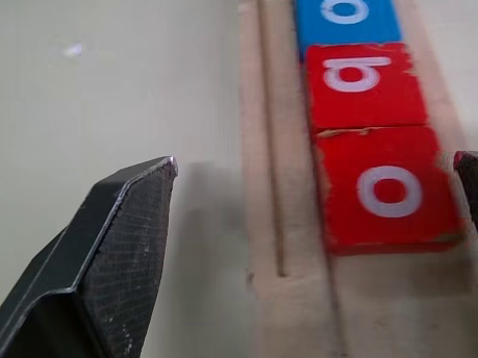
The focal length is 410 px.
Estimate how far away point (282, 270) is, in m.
0.095
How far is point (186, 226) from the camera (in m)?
0.105
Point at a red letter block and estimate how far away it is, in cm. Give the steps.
Location: (386, 197)
Endpoints: (321, 194), (448, 186)
Size in the image = √((448 - 321)² + (194 - 186)²) = 127 px
Actual size ≈ 3.1 cm
Distance = focal length × actual size / size in the image = 410 × 3.1 / 127 = 10.0 cm
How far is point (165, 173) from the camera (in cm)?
9.3
